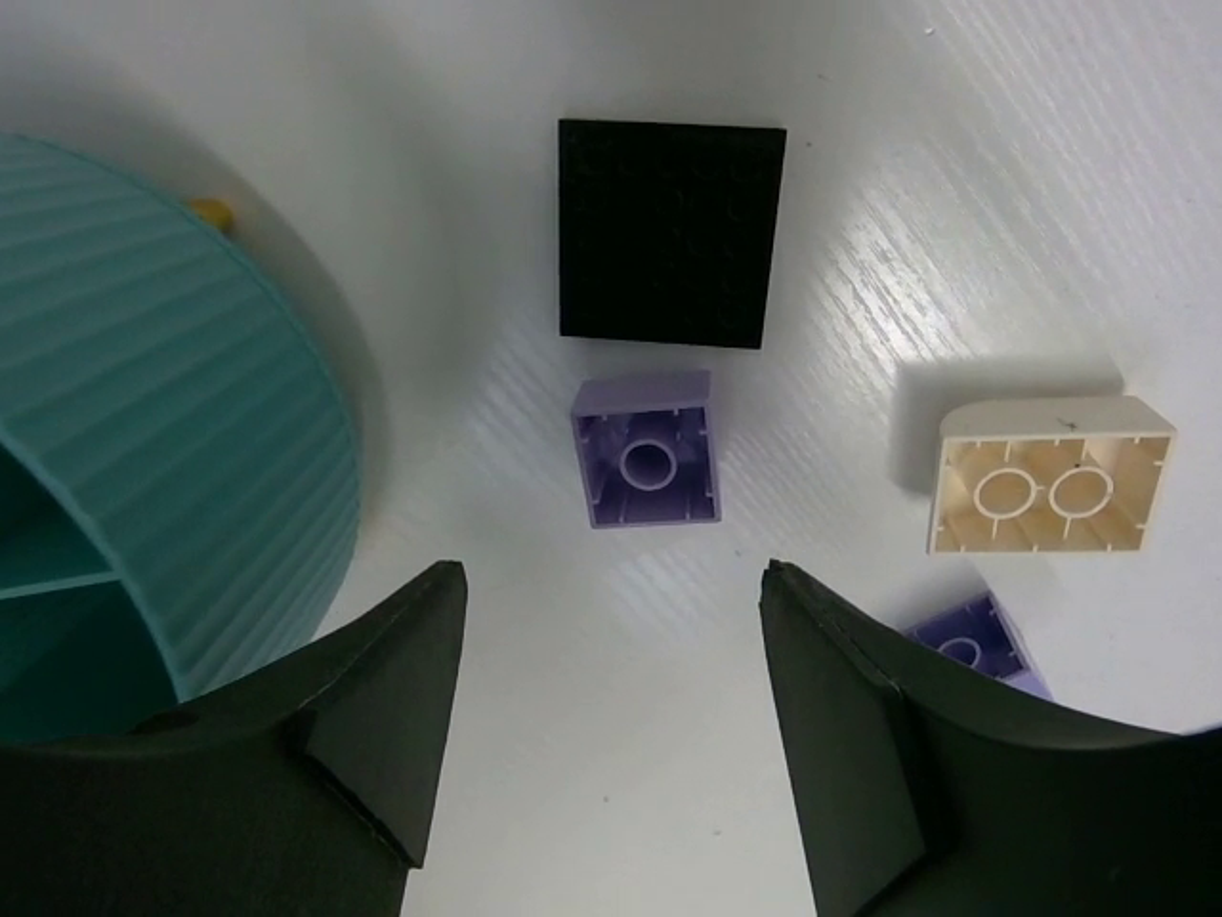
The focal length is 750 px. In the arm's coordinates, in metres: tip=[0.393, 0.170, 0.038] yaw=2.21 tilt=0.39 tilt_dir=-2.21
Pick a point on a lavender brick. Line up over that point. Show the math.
Lavender brick: at (650, 449)
Going straight down, the gripper lands at: (628, 493)
Gap right in the picture ~ 0.005 m
Gap up in the picture ~ 0.010 m
Picture right, in the arm's axes = (cos(yaw), sin(yaw)) = (cos(2.21), sin(2.21)) = (-0.597, 0.803)
Picture up, in the arm's axes = (-sin(yaw), cos(yaw)) = (-0.803, -0.597)
Move = gap right * picture right + gap up * picture up = 0.005 * (-0.597, 0.803) + 0.010 * (-0.803, -0.597) = (-0.011, -0.002) m
Goal = tip + move = (0.393, 0.170) + (-0.011, -0.002) = (0.382, 0.168) m
Length of the move = sqrt((-0.011)**2 + (-0.002)**2) = 0.011 m
Lined up to begin with (within 0.02 m)? 0.011 < 0.02, so yes
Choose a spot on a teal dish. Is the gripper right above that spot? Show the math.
Teal dish: at (170, 421)
Going straight down, the gripper lands at: (628, 493)
Gap right in the picture ~ -0.070 m
Gap up in the picture ~ 0.038 m
Picture right, in the arm's axes = (cos(yaw), sin(yaw)) = (cos(2.21), sin(2.21)) = (-0.597, 0.803)
Picture up, in the arm's axes = (-sin(yaw), cos(yaw)) = (-0.803, -0.597)
Move = gap right * picture right + gap up * picture up = -0.070 * (-0.597, 0.803) + 0.038 * (-0.803, -0.597) = (0.011, -0.079) m
Goal = tip + move = (0.393, 0.170) + (0.011, -0.079) = (0.404, 0.091) m
Length of the move = sqrt(0.011**2 + (-0.079)**2) = 0.080 m
Lined up (within 0.02 m)? 0.080 >= 0.02, so no
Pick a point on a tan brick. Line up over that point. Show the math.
Tan brick: at (1051, 474)
Going straight down, the gripper lands at: (628, 493)
Gap right in the picture ~ 0.094 m
Gap up in the picture ~ 0.010 m
Picture right, in the arm's axes = (cos(yaw), sin(yaw)) = (cos(2.21), sin(2.21)) = (-0.597, 0.803)
Picture up, in the arm's axes = (-sin(yaw), cos(yaw)) = (-0.803, -0.597)
Move = gap right * picture right + gap up * picture up = 0.094 * (-0.597, 0.803) + 0.010 * (-0.803, -0.597) = (-0.064, 0.070) m
Goal = tip + move = (0.393, 0.170) + (-0.064, 0.070) = (0.329, 0.240) m
Length of the move = sqrt((-0.064)**2 + 0.070**2) = 0.095 m
Lined up to begin with (within 0.02 m)? 0.095 >= 0.02, so no
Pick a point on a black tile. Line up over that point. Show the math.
Black tile: at (673, 232)
Going straight down, the gripper lands at: (628, 493)
Gap right in the picture ~ 0.009 m
Gap up in the picture ~ 0.057 m
Picture right, in the arm's axes = (cos(yaw), sin(yaw)) = (cos(2.21), sin(2.21)) = (-0.597, 0.803)
Picture up, in the arm's axes = (-sin(yaw), cos(yaw)) = (-0.803, -0.597)
Move = gap right * picture right + gap up * picture up = 0.009 * (-0.597, 0.803) + 0.057 * (-0.803, -0.597) = (-0.051, -0.027) m
Goal = tip + move = (0.393, 0.170) + (-0.051, -0.027) = (0.342, 0.143) m
Length of the move = sqrt((-0.051)**2 + (-0.027)**2) = 0.058 m
Lined up to begin with (within 0.02 m)? 0.058 >= 0.02, so no
